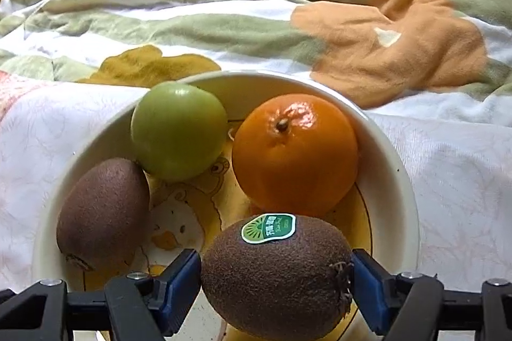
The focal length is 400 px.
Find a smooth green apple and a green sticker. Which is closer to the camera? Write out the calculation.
Smooth green apple: pixel (179, 130), depth ≈ 20.0 cm
Green sticker: pixel (270, 229), depth ≈ 13.2 cm
Comparison: 13.2 < 20.0
Closer to the camera: green sticker
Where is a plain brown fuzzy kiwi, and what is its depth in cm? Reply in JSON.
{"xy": [103, 205], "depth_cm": 19.0}
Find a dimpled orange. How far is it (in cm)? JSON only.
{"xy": [296, 152], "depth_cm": 17.0}
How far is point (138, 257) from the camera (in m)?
0.209
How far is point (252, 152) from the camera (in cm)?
18.1
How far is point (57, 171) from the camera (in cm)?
26.6
